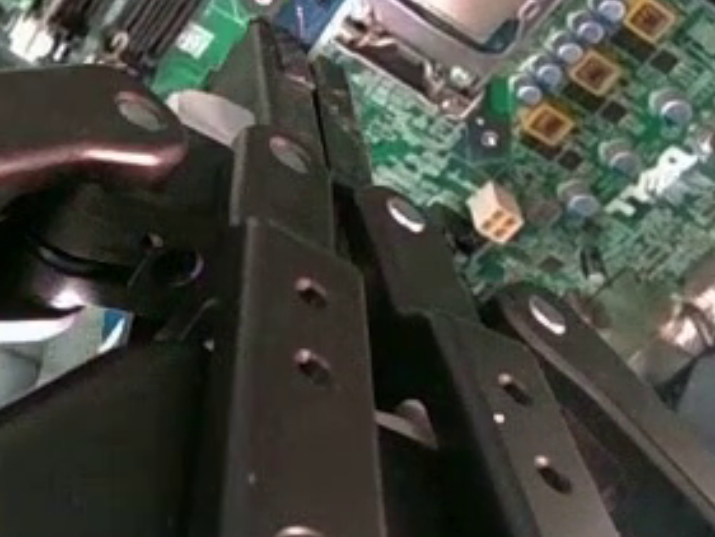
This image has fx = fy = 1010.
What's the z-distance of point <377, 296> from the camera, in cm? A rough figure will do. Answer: Depth: 12 cm.
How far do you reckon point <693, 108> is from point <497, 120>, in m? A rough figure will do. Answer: About 0.05 m apart.
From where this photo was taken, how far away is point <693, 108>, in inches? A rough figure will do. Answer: 11 in from the camera.
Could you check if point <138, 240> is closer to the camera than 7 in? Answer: yes
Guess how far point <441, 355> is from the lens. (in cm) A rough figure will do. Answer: That's 10 cm.
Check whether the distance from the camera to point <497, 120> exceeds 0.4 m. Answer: no
